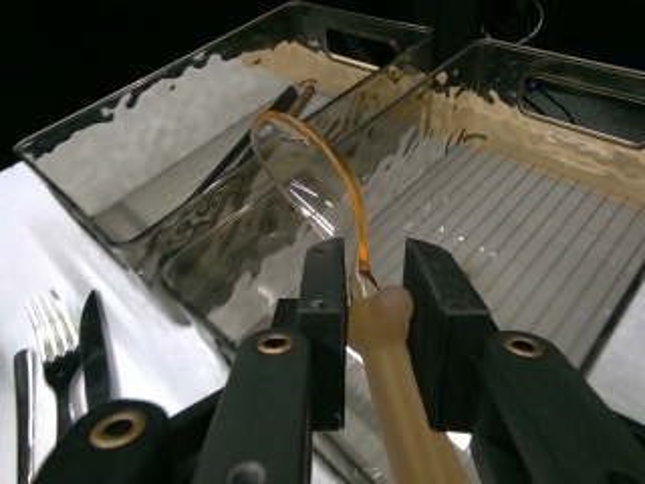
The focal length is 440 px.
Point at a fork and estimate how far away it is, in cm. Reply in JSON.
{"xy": [55, 331], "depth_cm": 27.4}
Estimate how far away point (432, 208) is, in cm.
29.7
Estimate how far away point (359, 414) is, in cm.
21.3
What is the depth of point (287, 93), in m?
0.422
